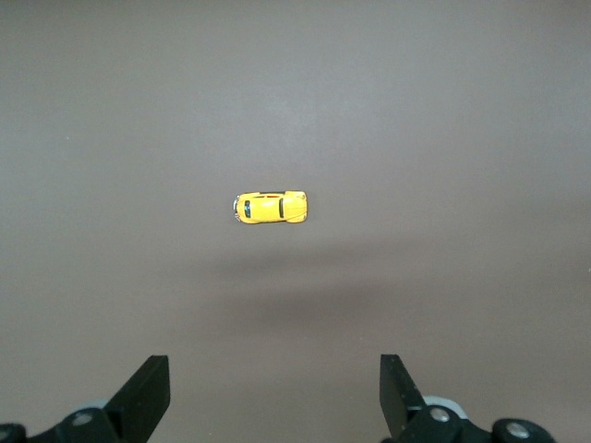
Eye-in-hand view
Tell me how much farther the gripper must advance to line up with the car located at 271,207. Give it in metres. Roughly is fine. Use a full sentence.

The axial distance from the jaws to the car located at 271,207 is 0.37 m.

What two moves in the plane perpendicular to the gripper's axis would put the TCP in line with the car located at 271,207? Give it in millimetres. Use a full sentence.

The alignment correction needed for the car located at 271,207 in gripper coordinates is 31 mm to the left and 57 mm up.

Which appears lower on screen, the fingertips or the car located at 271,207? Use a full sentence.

The fingertips are lower in the picture.

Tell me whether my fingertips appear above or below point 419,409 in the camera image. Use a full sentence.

The fingertips appear above point 419,409 in the camera image.

